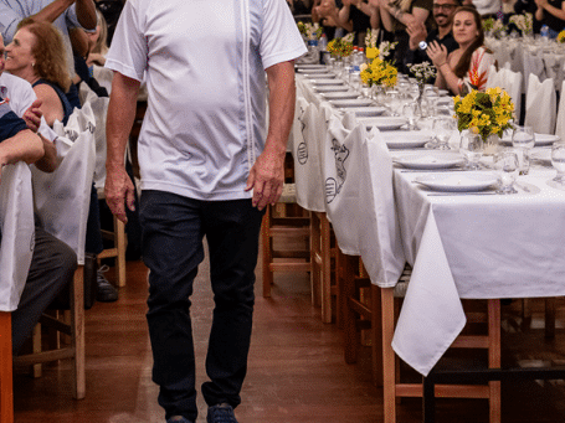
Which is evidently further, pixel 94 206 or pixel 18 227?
pixel 94 206

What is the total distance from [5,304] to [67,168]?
69 cm

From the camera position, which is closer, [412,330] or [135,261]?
[412,330]

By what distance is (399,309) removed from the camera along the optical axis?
3812 mm

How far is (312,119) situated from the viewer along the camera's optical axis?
5.01 m

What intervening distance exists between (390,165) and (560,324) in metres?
1.70

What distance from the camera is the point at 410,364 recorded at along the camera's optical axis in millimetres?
3283

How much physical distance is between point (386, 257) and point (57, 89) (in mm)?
1627

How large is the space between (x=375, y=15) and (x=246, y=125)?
541 centimetres

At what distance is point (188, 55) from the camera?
3.19m

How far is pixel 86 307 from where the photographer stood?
4.94 metres

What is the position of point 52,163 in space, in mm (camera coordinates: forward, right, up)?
(3685, -730, 154)

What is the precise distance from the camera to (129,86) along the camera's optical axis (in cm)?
334

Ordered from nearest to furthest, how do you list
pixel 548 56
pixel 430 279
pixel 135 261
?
pixel 430 279, pixel 135 261, pixel 548 56

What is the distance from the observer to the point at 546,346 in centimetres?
447

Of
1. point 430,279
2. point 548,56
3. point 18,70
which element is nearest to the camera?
point 430,279

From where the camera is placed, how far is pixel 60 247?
12.4 feet

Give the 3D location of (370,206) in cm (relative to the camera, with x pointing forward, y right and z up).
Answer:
(356, 27, 2)

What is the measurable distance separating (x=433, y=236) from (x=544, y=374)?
1.64 ft

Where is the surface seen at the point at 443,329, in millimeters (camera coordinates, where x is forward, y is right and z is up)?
(3236, 440, -320)

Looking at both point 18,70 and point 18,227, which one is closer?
point 18,227

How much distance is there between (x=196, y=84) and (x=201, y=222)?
40 centimetres

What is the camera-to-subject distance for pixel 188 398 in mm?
3388
